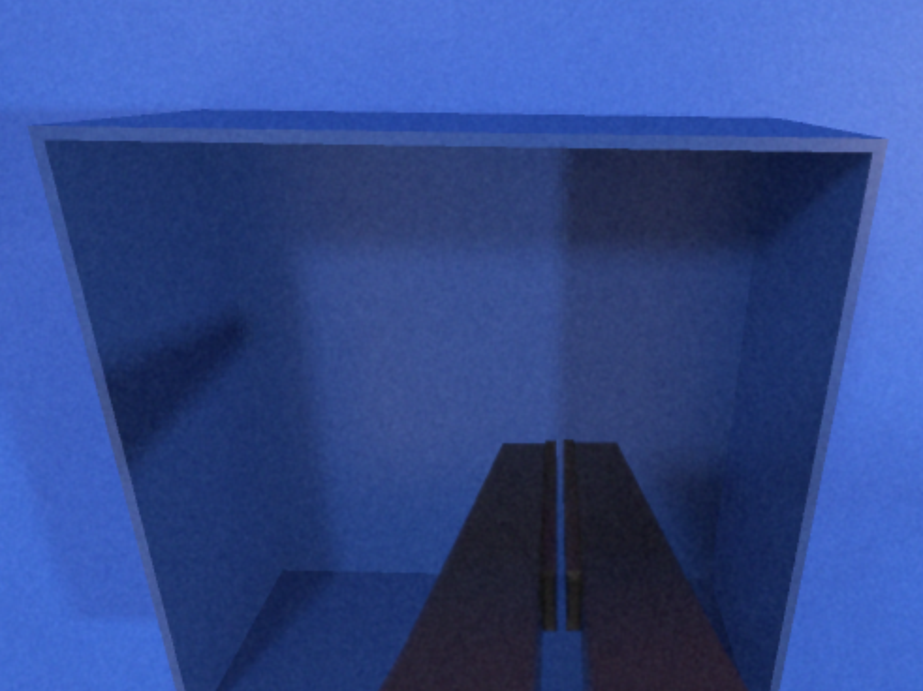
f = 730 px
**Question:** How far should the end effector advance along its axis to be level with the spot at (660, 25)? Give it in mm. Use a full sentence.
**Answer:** The forward distance from the fingertips along the approach axis to the spot at (660, 25) is 106 millimetres.

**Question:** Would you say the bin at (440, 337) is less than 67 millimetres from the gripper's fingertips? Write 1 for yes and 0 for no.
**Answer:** 0

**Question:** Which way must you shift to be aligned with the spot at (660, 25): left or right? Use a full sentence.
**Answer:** To grasp the spot at (660, 25), the jaws have to slide right.

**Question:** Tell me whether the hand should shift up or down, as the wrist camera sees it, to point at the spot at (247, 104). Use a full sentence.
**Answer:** In the wrist camera frame, the gripper points at the spot at (247, 104) by going up.

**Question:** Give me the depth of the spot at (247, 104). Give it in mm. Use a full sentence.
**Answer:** The spot at (247, 104) lies at roughly 201 millimetres from the camera.

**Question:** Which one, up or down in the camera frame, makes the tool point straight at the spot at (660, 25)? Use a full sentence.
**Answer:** Seen from the hand camera, aiming at the spot at (660, 25) calls for a shift up.

